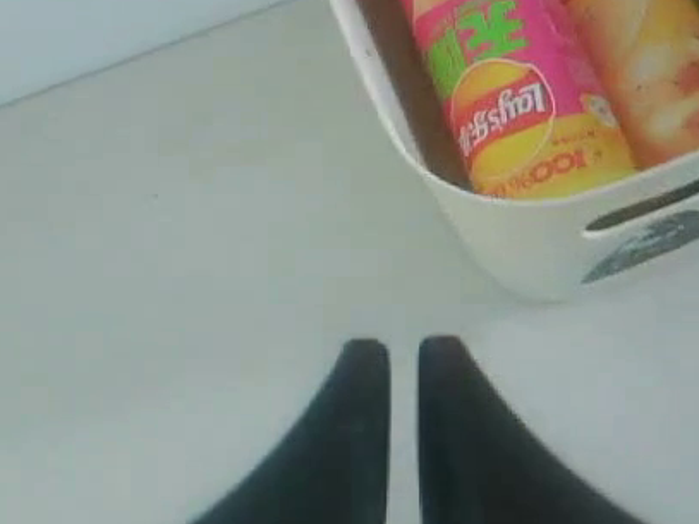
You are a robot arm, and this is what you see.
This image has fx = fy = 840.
Question: Of point (476, 473) and point (91, 359), which one is farther from the camera?
Answer: Point (91, 359).

Question: Of point (349, 450) and point (193, 488), which one is farther from the camera?
Answer: Point (193, 488).

Question: Of point (593, 133) and point (60, 428), which one is farther from the camera?
Answer: Point (60, 428).

